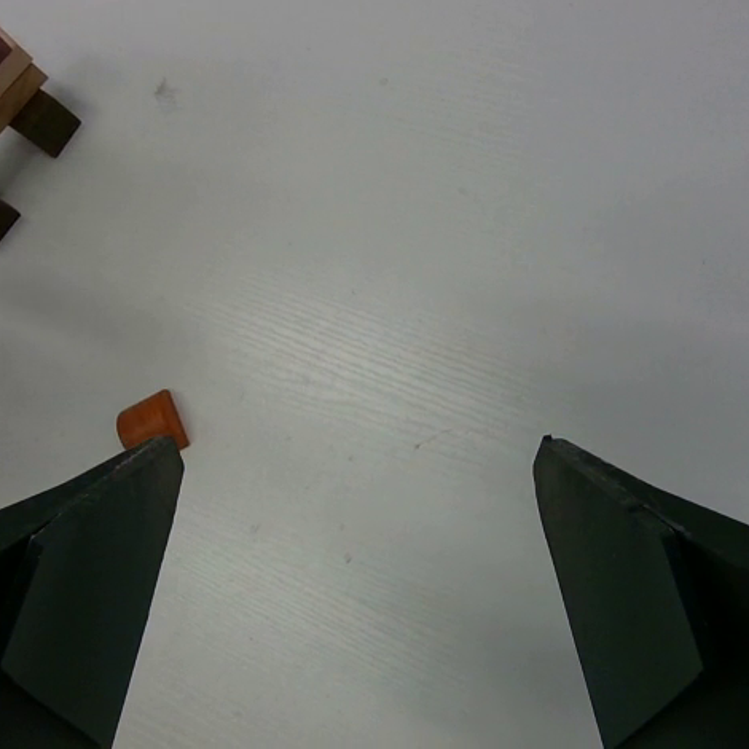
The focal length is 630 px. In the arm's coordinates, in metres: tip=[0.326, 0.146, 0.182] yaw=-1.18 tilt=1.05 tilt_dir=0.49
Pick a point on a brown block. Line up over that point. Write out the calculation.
Brown block: pixel (155, 418)
Going straight down, the gripper lands at: (424, 468)
Offset right in the image ≈ -0.145 m
Offset up in the image ≈ 0.028 m
Image right, in the arm's axes = (cos(yaw), sin(yaw)) = (cos(-1.18), sin(-1.18)) = (0.381, -0.925)
Image up, in the arm's axes = (-sin(yaw), cos(yaw)) = (0.925, 0.381)
Move = offset right · image right + offset up · image up = -0.145 · (0.381, -0.925) + 0.028 · (0.925, 0.381) = (-0.029, 0.145) m
Goal = tip + move = (0.326, 0.146) + (-0.029, 0.145) = (0.297, 0.291) m
Distance to move = √((-0.029)² + 0.145²) = 0.148 m
Already lined up (within 0.02 m)? 0.148 ≥ 0.02, so no
